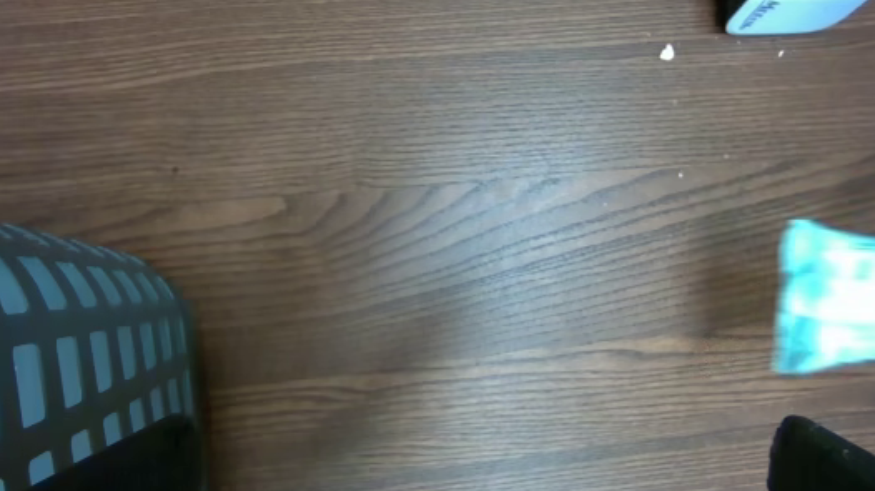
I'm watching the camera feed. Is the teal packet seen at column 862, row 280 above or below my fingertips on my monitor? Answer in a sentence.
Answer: The teal packet seen at column 862, row 280 appears above the fingertips in the image.
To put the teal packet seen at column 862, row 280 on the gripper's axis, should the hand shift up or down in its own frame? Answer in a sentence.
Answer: In the gripper frame, the vertical direction toward the teal packet seen at column 862, row 280 is down.
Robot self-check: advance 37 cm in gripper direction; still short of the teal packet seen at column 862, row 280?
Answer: No
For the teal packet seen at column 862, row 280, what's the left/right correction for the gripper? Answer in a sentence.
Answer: Relative to the jaws, the side-to-side position of the teal packet seen at column 862, row 280 is 21.7 cm right.
